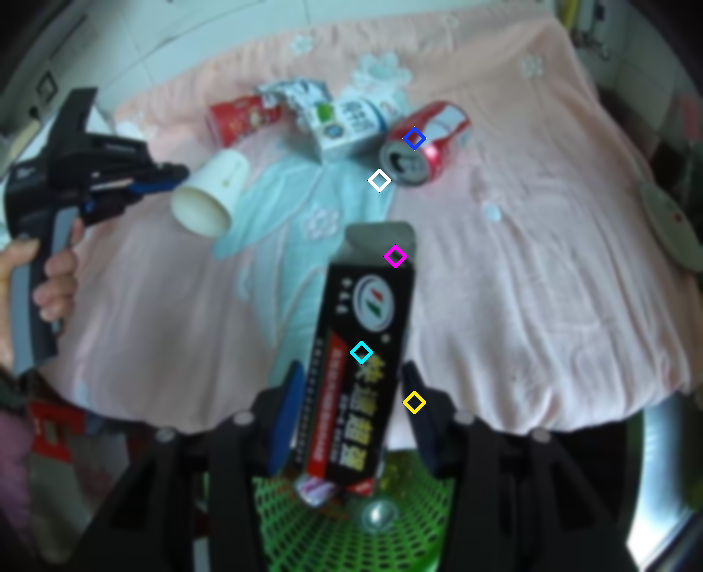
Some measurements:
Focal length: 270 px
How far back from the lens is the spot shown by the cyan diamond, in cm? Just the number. 10.9
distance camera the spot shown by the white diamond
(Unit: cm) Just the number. 26.6
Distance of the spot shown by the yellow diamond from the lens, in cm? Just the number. 9.6
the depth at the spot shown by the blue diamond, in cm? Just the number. 20.7
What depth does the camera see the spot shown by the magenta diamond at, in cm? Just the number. 11.2
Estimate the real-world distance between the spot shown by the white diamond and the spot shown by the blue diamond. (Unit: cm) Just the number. 6.7
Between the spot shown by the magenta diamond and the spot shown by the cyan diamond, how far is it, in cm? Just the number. 4.3
